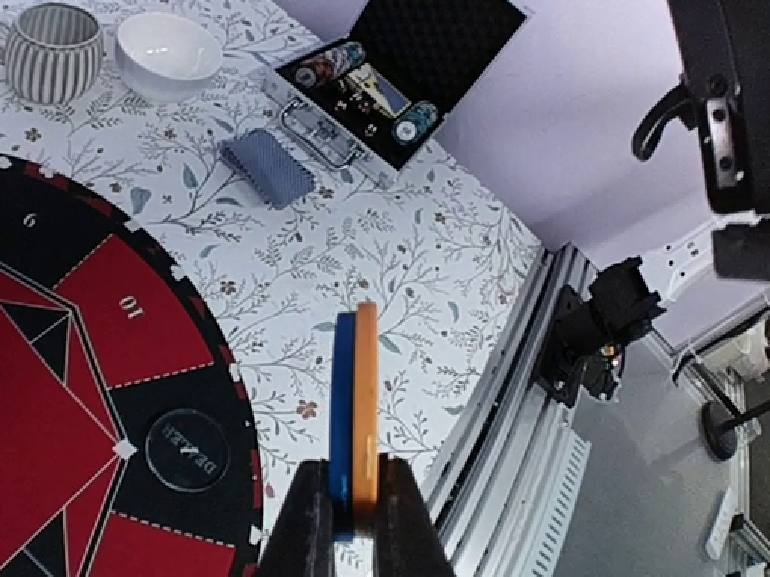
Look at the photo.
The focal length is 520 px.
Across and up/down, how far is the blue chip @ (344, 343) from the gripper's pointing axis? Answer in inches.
left by 0.1 in and up by 1.1 in
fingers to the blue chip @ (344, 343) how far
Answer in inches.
1.2 in
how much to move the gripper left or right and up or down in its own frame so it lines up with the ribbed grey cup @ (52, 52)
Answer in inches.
left by 10.5 in and up by 2.1 in
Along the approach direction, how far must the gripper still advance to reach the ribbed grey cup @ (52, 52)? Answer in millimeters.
352 mm
